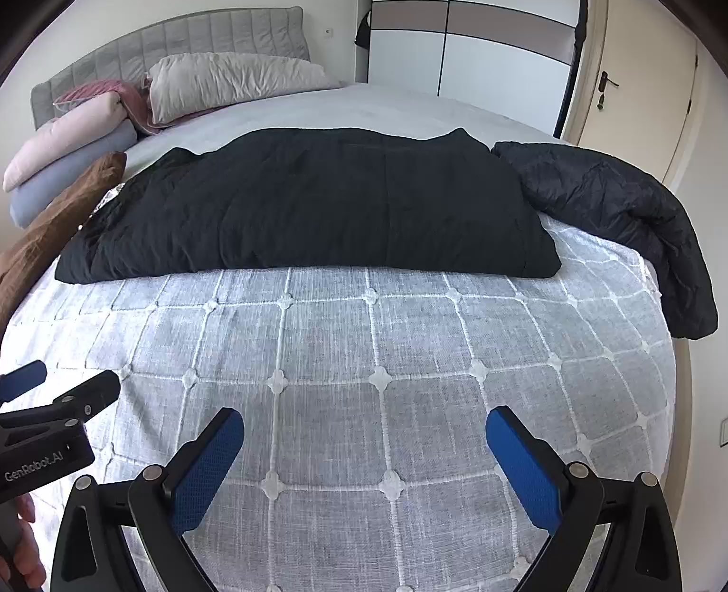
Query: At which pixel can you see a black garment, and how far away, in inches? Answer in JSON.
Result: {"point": [308, 205], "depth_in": 10}
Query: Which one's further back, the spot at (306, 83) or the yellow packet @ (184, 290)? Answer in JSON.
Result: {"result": null}
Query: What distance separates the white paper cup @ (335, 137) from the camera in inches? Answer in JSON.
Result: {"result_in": null}
